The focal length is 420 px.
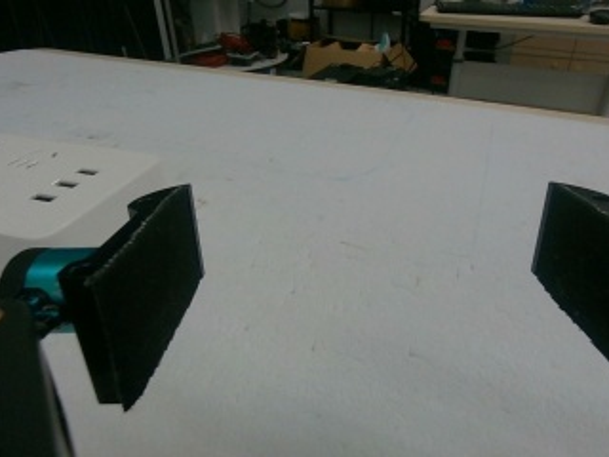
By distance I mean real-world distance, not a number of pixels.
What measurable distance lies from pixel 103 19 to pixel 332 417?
92.04 inches

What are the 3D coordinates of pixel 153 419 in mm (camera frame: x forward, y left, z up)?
(140, 50, -63)

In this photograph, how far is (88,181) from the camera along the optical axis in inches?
8.49

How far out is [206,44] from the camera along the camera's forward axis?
253.5 cm

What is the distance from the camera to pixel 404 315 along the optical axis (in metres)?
0.174

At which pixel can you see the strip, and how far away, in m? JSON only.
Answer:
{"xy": [16, 197], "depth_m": 0.206}

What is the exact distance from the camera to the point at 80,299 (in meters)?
0.065

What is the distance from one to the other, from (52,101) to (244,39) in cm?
228.6

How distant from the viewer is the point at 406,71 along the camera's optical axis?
239.0 centimetres

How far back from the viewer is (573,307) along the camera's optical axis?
0.291ft

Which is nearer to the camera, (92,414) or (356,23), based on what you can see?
(92,414)

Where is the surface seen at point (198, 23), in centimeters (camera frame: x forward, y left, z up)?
(252.2, 62.9, 122.9)

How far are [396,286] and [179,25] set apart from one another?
8.600ft

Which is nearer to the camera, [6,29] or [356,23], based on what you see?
[6,29]

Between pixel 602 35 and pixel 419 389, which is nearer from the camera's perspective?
pixel 419 389

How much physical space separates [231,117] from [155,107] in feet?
0.272

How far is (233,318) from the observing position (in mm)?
177

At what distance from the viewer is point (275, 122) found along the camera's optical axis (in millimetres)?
368
